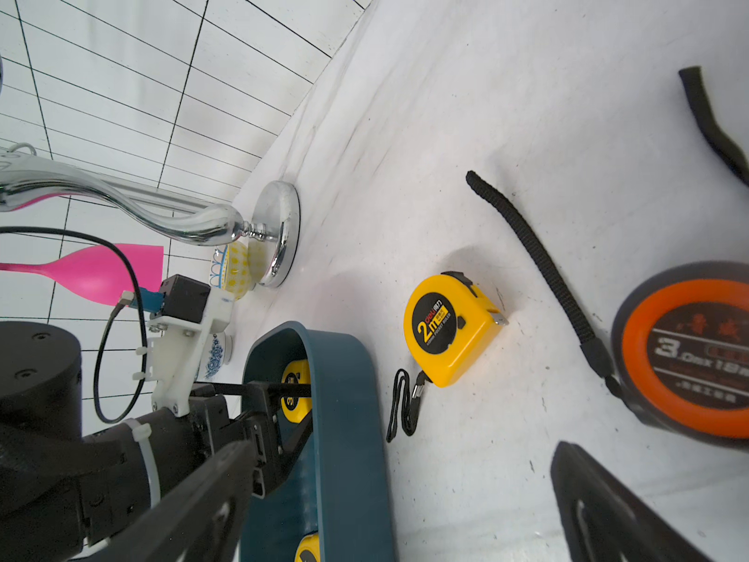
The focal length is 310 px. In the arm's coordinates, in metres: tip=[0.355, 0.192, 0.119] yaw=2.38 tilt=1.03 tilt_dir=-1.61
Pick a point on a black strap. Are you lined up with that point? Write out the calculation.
Black strap: at (719, 141)
Spot straight below the gripper: (551, 420)
Offset right in the picture ≈ 0.079 m
Offset up in the picture ≈ 0.107 m
Picture right, in the arm's axes = (cos(yaw), sin(yaw)) = (cos(2.38), sin(2.38)) = (-0.724, 0.690)
Picture up, in the arm's axes = (-sin(yaw), cos(yaw)) = (-0.690, -0.724)
Move = offset right · picture right + offset up · picture up = 0.079 · (-0.724, 0.690) + 0.107 · (-0.690, -0.724) = (-0.131, -0.023) m
Goal = tip + move = (0.355, 0.192) + (-0.131, -0.023) = (0.224, 0.169) m
Distance to move = √((-0.131)² + (-0.023)²) = 0.133 m
Lined up (within 0.02 m)? 0.133 ≥ 0.02, so no
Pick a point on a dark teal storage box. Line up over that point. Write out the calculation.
Dark teal storage box: at (332, 498)
Spot straight below the gripper: (551, 420)
Offset right in the picture ≈ -0.126 m
Offset up in the picture ≈ -0.055 m
Picture right, in the arm's axes = (cos(yaw), sin(yaw)) = (cos(2.38), sin(2.38)) = (-0.724, 0.690)
Picture up, in the arm's axes = (-sin(yaw), cos(yaw)) = (-0.690, -0.724)
Move = offset right · picture right + offset up · picture up = -0.126 · (-0.724, 0.690) + (-0.055) · (-0.690, -0.724) = (0.129, -0.047) m
Goal = tip + move = (0.355, 0.192) + (0.129, -0.047) = (0.484, 0.145) m
Distance to move = √(0.129² + (-0.047)²) = 0.137 m
Lined up before the move (within 0.02 m)? 0.137 ≥ 0.02, so no
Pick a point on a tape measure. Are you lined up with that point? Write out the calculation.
Tape measure: at (453, 322)
Spot straight below the gripper: (551, 420)
Offset right in the picture ≈ -0.040 m
Offset up in the picture ≈ 0.048 m
Picture right, in the arm's axes = (cos(yaw), sin(yaw)) = (cos(2.38), sin(2.38)) = (-0.724, 0.690)
Picture up, in the arm's axes = (-sin(yaw), cos(yaw)) = (-0.690, -0.724)
Move = offset right · picture right + offset up · picture up = -0.040 · (-0.724, 0.690) + 0.048 · (-0.690, -0.724) = (-0.004, -0.062) m
Goal = tip + move = (0.355, 0.192) + (-0.004, -0.062) = (0.351, 0.130) m
Distance to move = √((-0.004)² + (-0.062)²) = 0.062 m
Lined up (within 0.02 m)? 0.062 ≥ 0.02, so no
